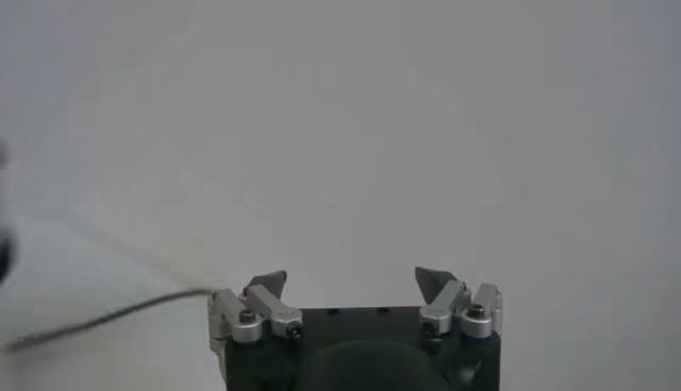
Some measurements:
Operator: How far away from the viewer does point <651, 194> sit? Report lengths in inches. Roughly is fine. Use a full sentence.
Robot: The distance between the lens and point <651, 194> is 14 inches.
Operator: which is nearer, point <222, 231> or point <593, 108>
Use a full sentence.
Robot: When point <222, 231> and point <593, 108> are compared by distance to the camera, the closer is point <593, 108>.
Operator: Find the distance between point <645, 137> and the camera. Report lengths in inches. Roughly is fine. Use a full sentence.
Robot: The distance from the camera to point <645, 137> is 13 inches.
Operator: Which one's nearer, point <23, 134> or point <358, 134>? Use a full sentence.
Robot: Out of point <23, 134> and point <358, 134>, closest to the camera is point <358, 134>.
Operator: What's the distance to point <226, 69> from the camera position? Report lengths in inches. Roughly is fine. Use a full sentence.
Robot: Point <226, 69> has a depth from the camera of 16 inches.
